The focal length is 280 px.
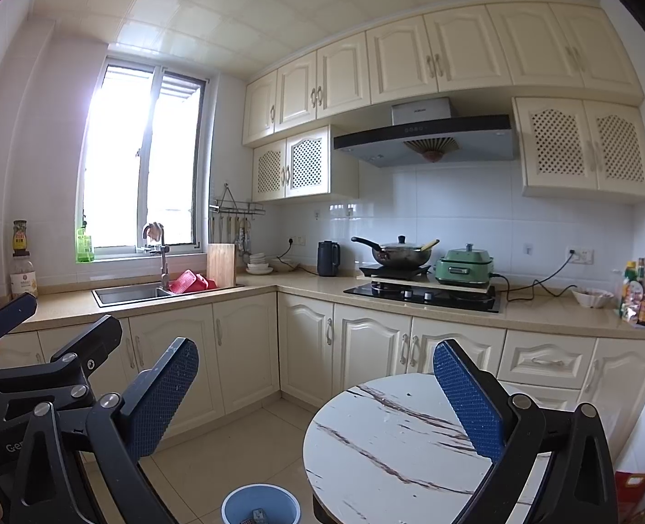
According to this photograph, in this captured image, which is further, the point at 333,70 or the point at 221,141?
the point at 221,141

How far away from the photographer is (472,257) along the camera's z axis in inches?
42.82

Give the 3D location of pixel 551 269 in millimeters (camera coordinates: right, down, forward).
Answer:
(1267, 43, 1184)

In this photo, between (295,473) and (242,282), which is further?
(242,282)

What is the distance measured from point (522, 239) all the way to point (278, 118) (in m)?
1.765

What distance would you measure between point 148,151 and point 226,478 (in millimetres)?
2046

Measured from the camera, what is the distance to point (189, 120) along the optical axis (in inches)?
72.37

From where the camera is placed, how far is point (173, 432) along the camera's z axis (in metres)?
1.134

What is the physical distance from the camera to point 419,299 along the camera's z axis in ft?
4.096

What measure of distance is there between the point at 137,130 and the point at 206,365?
5.415ft

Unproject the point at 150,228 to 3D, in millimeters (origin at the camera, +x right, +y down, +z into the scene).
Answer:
(-986, -191, 1409)

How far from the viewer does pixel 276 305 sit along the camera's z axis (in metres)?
1.677

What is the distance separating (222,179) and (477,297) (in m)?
1.843

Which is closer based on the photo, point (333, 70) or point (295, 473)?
point (295, 473)

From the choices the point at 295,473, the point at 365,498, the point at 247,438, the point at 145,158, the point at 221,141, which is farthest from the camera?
the point at 221,141

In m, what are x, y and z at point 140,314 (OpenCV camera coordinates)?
(-0.768, 0.225, 1.008)

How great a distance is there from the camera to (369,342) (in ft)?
4.248

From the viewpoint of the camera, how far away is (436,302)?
1.199 meters

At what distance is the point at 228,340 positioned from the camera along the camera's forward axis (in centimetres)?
141.6

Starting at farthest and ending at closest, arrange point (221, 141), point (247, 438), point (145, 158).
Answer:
1. point (221, 141)
2. point (145, 158)
3. point (247, 438)

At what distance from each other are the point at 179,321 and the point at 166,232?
88.3 cm

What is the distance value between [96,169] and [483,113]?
92.84 inches

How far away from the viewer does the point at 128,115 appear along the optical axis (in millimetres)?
1464
